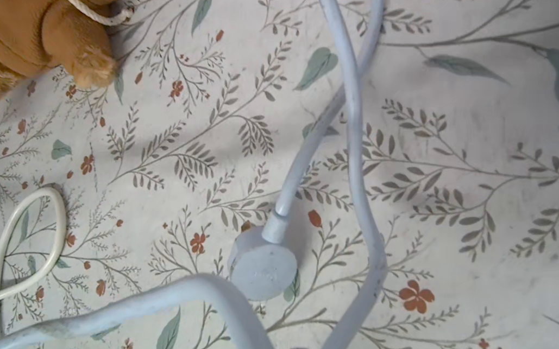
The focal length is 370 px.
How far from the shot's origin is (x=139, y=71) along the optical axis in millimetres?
311

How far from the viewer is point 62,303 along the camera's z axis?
0.988 feet

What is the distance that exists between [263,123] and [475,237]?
137 mm

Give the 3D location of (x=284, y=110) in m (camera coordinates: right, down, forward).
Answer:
(0.004, -0.039, 0.235)

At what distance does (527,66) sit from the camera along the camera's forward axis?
0.175m

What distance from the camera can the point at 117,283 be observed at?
0.276 m

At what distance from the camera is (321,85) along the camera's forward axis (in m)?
0.226

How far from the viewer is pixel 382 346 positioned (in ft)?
0.601

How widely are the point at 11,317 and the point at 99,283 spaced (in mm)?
120

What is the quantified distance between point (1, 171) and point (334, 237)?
0.377m

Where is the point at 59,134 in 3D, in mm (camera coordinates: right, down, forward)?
(-212, -36, 349)

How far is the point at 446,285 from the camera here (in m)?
0.175

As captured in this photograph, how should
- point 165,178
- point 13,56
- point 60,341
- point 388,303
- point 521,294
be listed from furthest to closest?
point 13,56 > point 60,341 > point 165,178 > point 388,303 > point 521,294

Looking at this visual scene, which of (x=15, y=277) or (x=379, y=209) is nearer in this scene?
(x=379, y=209)

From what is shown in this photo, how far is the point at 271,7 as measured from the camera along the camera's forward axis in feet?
0.839

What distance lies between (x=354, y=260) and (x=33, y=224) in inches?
12.09

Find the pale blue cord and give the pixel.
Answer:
(66, 328)

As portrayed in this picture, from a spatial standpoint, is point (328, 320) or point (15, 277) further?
point (15, 277)
